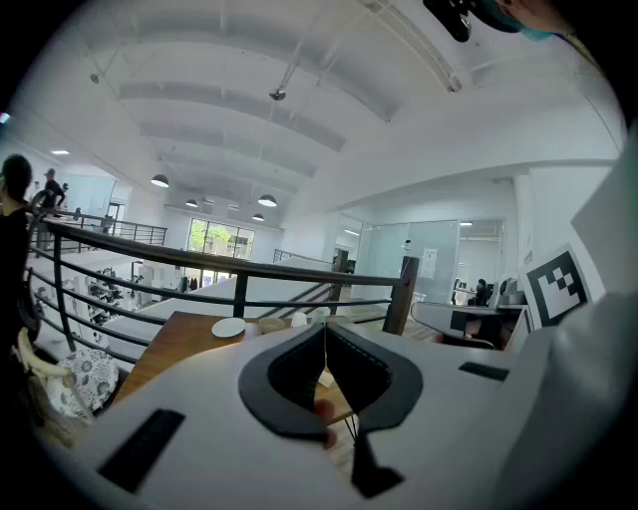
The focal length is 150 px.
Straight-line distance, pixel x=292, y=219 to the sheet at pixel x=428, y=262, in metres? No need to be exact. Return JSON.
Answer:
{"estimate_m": 4.1}
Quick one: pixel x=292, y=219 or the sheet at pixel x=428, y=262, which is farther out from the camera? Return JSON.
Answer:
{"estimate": "pixel x=292, y=219"}
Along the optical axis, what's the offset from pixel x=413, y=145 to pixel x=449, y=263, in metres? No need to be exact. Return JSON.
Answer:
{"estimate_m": 1.2}
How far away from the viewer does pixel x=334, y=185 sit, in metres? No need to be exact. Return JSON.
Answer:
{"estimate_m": 3.1}
